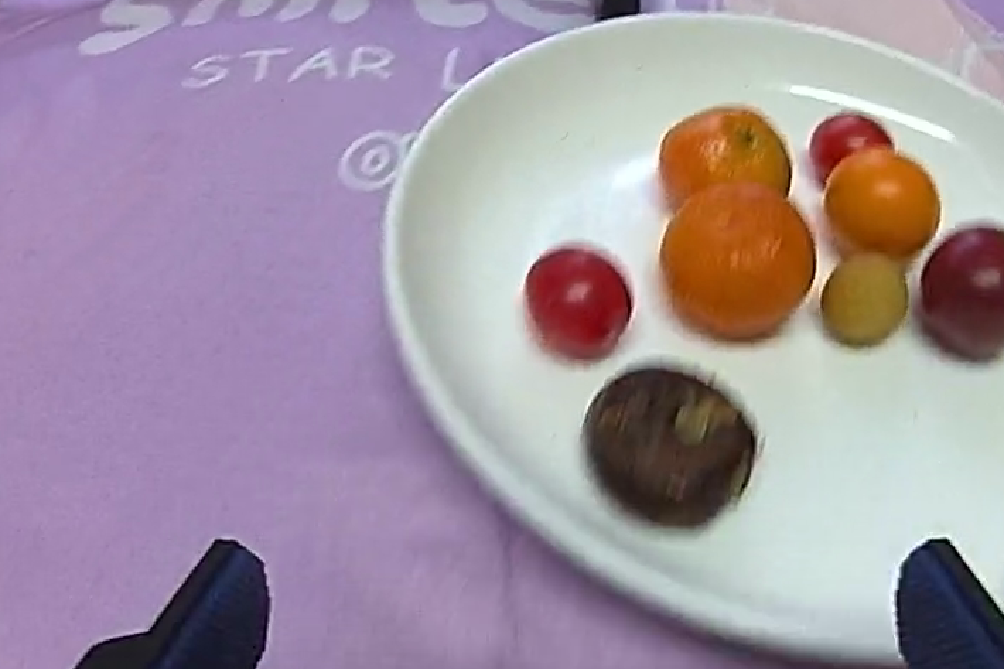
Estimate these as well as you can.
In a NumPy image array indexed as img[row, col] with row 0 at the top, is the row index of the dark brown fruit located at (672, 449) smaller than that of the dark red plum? No
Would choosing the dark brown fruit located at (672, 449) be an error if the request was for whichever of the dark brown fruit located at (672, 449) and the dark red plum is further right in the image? Yes
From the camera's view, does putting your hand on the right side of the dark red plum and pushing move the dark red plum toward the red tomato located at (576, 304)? Yes
